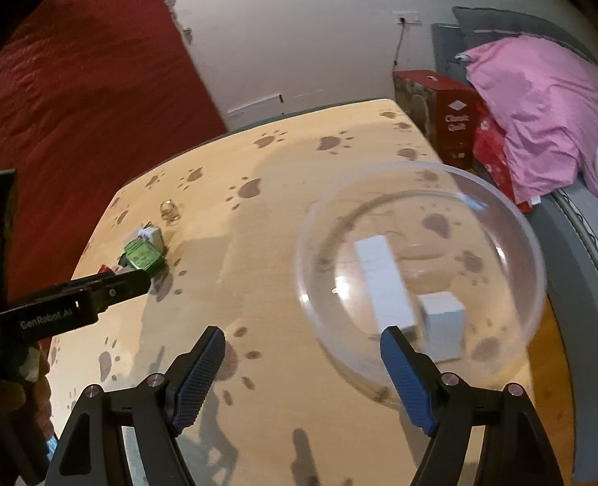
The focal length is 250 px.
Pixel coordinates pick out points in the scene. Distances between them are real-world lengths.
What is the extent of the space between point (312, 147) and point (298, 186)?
0.317 ft

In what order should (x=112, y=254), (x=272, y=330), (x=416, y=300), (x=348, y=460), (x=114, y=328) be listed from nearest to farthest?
(x=348, y=460) → (x=416, y=300) → (x=272, y=330) → (x=114, y=328) → (x=112, y=254)

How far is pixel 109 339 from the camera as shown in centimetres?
26.1

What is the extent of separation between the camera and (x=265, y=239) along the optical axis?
280 mm

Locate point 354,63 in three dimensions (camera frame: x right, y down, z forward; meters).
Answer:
(0.345, -1.170, 1.267)

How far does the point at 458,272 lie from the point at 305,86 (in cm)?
163.8

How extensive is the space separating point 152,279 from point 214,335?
264 mm

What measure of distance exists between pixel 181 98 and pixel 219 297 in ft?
4.251

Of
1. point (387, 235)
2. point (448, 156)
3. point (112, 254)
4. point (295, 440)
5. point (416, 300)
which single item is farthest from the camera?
point (448, 156)

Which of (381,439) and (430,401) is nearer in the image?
(430,401)

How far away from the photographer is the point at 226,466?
0.456 ft

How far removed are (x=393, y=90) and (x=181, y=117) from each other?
132.2 centimetres

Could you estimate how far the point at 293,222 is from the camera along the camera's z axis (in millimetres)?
285

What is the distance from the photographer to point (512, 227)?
0.173 metres

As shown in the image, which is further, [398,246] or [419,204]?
[419,204]

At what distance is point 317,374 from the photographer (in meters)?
0.176

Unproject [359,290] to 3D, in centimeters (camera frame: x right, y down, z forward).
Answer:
(5.3, 4.2, 21.1)

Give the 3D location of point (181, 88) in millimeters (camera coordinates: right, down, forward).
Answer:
(-645, -868, 1066)

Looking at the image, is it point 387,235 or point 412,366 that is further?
point 387,235

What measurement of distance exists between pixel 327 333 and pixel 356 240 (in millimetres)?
110

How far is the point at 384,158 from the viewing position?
1.029ft

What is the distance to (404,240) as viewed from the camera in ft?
0.745

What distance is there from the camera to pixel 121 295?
0.134 m
